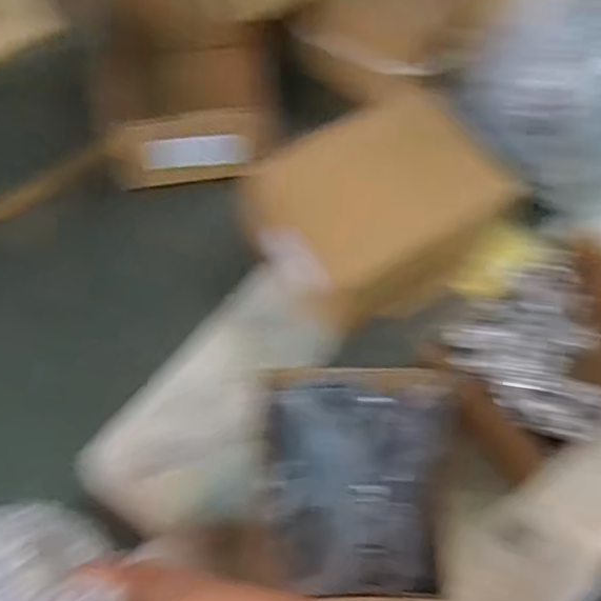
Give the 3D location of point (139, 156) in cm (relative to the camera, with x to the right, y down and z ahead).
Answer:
(-16.0, -13.7, 68.9)

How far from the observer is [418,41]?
73.8 cm

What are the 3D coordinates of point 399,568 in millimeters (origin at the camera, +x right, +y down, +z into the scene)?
(76, 207, 480)

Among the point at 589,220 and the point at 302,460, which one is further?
the point at 589,220

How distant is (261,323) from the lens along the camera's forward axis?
623 mm

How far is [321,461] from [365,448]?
0.119ft

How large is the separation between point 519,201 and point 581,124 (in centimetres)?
9.2

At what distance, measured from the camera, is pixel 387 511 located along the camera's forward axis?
0.490 m

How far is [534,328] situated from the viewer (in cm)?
54.3

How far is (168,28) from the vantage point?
71.9 centimetres

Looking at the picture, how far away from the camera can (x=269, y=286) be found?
626 mm

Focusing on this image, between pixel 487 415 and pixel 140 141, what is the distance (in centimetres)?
42.8

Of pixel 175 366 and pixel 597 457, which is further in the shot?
pixel 175 366

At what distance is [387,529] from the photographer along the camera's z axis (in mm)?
488

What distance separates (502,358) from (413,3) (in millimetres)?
401

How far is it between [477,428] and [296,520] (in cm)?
16.0

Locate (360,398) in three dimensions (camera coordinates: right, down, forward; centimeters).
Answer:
(4.9, 8.1, 52.2)

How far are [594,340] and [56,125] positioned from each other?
0.583m

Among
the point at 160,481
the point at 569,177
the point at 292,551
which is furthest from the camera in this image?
the point at 569,177

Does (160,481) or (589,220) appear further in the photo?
(589,220)

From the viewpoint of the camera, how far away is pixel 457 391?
523 mm

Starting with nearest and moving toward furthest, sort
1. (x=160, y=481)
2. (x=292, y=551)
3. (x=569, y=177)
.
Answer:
(x=292, y=551) < (x=160, y=481) < (x=569, y=177)

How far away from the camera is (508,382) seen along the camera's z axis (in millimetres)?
522
